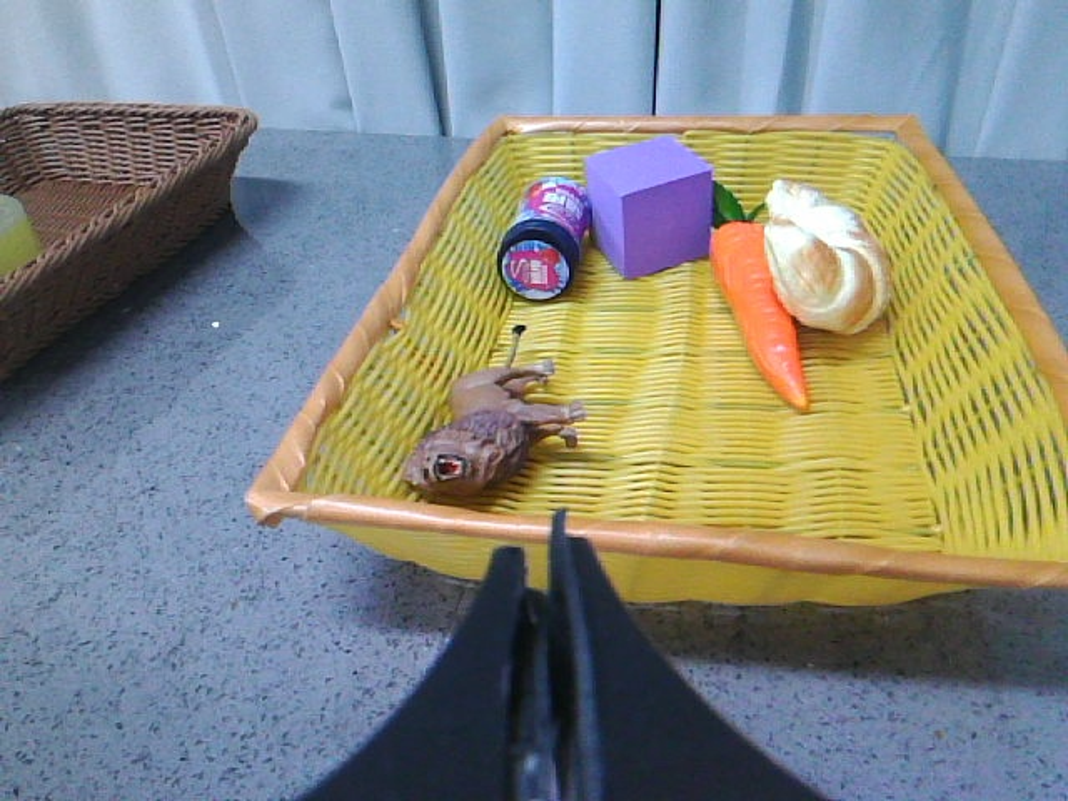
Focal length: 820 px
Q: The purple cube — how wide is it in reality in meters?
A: 0.07
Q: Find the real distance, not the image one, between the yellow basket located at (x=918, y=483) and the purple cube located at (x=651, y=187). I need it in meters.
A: 0.22
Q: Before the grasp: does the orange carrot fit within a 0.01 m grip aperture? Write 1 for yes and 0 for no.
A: 0
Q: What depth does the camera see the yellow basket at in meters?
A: 0.36
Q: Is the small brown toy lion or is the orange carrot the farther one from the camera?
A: orange carrot
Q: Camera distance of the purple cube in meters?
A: 0.48
